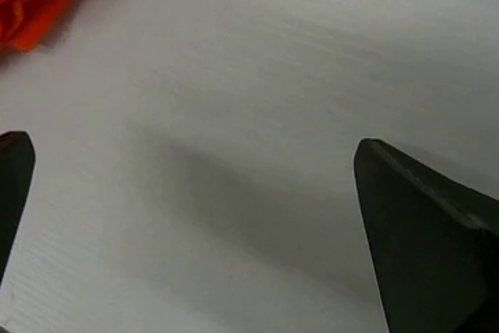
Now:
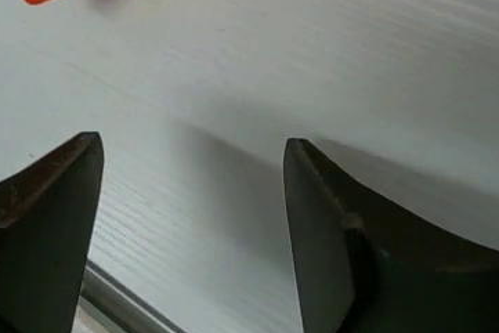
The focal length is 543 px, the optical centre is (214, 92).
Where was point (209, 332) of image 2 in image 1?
out of view
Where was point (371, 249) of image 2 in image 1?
on the gripper
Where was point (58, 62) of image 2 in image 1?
out of view
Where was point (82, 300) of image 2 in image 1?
out of view
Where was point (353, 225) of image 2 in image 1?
on the gripper
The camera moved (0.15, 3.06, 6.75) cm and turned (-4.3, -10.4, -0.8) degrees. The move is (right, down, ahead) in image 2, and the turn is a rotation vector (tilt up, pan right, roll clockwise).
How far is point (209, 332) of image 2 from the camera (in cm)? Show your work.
In image 1: out of view, so can't triangulate
Estimated depth ≈ 21.1 cm
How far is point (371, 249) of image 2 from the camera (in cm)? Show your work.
In image 1: it moves with the camera, so can't triangulate
Estimated depth ≈ 7.5 cm
